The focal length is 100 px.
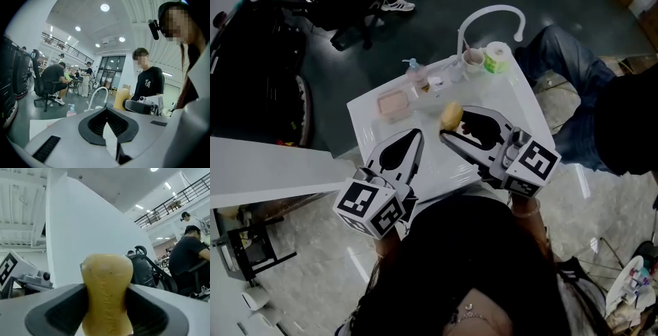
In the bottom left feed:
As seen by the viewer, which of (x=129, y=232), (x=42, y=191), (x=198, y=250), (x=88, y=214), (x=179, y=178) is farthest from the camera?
(x=179, y=178)

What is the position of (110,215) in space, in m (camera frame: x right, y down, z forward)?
(0.161, -1.070, 2.943)

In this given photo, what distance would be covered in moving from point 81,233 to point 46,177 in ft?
4.014

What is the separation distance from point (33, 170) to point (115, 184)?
5085 millimetres

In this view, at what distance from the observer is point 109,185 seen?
5.241m

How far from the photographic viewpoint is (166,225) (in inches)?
197.93

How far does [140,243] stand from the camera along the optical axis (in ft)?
11.368

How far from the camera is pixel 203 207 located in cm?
353.7

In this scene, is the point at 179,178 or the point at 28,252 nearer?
the point at 28,252

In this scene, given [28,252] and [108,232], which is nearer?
[108,232]

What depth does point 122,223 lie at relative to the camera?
320.9 cm

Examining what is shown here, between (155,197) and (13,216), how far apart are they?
7.348 metres

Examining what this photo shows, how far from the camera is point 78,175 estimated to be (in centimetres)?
427.4

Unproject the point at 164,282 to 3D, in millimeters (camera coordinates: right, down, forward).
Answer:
(700, 380, 1157)

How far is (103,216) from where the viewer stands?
8.852 feet

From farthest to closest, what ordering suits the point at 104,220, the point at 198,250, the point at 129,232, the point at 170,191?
the point at 170,191 > the point at 129,232 > the point at 104,220 > the point at 198,250

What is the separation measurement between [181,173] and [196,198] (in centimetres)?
212.8

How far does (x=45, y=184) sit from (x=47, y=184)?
43.8cm

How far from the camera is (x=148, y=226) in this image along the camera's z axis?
18.835 ft

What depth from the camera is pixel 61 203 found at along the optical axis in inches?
40.45

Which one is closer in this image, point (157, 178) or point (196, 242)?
point (196, 242)

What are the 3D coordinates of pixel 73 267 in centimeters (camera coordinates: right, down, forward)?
(-27.6, 14.2, 91.9)

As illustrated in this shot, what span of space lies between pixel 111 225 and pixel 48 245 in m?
2.113
